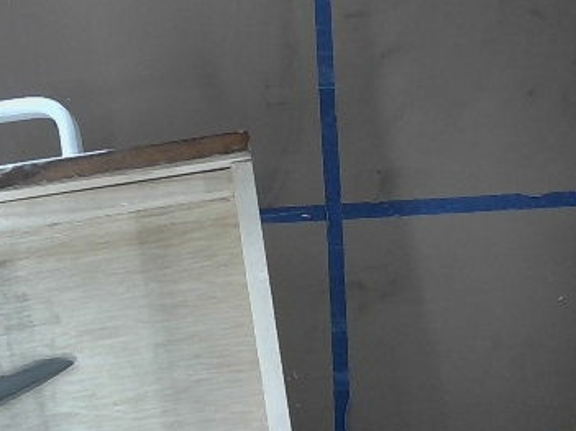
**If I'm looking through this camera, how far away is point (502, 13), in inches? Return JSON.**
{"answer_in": 18.1}

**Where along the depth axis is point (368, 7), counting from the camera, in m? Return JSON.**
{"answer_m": 0.455}

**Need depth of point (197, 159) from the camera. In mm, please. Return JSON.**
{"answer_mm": 300}

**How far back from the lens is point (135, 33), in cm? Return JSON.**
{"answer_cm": 45.0}

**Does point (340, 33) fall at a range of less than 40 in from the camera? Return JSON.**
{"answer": true}

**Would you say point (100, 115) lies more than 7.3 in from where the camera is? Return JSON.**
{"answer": true}

